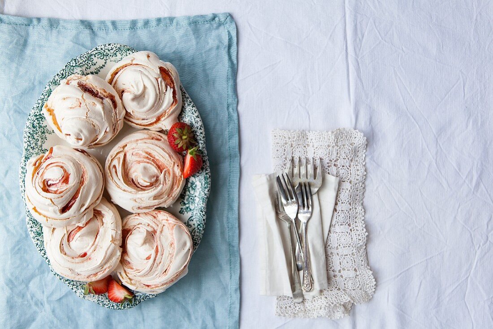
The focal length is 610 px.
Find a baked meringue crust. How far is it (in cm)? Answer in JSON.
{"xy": [86, 245], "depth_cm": 77.9}
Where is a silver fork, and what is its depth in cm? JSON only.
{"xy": [314, 182], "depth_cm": 84.6}
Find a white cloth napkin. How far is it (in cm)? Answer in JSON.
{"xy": [281, 237], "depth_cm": 84.9}
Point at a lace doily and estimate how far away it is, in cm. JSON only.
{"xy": [343, 222], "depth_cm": 86.1}
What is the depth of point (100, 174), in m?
0.782
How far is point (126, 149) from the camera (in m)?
0.789
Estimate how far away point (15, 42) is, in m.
0.884
